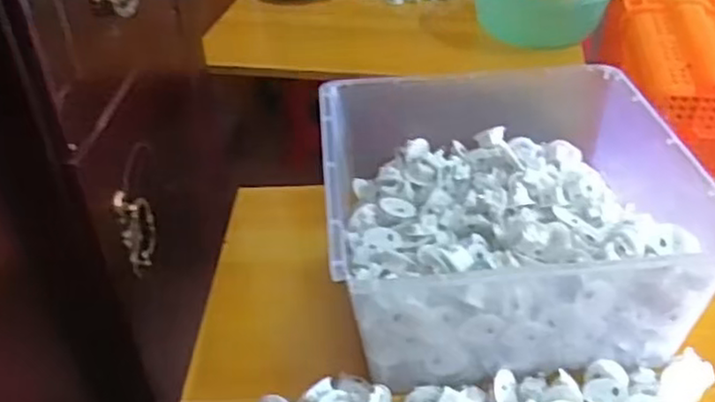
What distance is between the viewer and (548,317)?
0.505 metres

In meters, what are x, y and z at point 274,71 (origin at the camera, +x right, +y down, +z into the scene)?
(-0.127, -0.200, 1.087)

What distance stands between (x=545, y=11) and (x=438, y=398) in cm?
71.3

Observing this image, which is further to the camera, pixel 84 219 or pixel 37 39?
pixel 84 219

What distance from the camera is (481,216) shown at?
587mm

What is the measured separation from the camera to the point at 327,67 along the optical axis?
109.8cm

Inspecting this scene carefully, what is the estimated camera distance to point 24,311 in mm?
550

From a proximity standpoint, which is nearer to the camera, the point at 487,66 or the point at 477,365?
the point at 477,365

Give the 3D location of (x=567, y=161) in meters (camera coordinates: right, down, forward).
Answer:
(0.209, -0.039, 0.678)

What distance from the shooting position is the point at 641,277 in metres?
0.489

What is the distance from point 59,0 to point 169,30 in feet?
0.802

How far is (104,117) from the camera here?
22.69 inches

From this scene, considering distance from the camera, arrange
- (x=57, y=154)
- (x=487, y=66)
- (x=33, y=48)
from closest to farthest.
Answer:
(x=33, y=48) → (x=57, y=154) → (x=487, y=66)

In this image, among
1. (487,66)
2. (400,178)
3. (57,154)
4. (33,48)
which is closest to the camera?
(33,48)

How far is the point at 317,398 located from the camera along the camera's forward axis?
527mm

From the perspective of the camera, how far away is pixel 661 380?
52.3cm

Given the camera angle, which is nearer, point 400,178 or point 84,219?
point 84,219

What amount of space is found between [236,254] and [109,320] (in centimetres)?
49.1

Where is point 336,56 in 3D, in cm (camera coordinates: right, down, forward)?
(-3.1, -22.7, 110.6)

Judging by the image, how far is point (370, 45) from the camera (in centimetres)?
111.5

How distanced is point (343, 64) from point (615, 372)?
27.83 inches

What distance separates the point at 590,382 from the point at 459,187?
0.683 feet

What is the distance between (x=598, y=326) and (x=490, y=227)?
4.72 inches
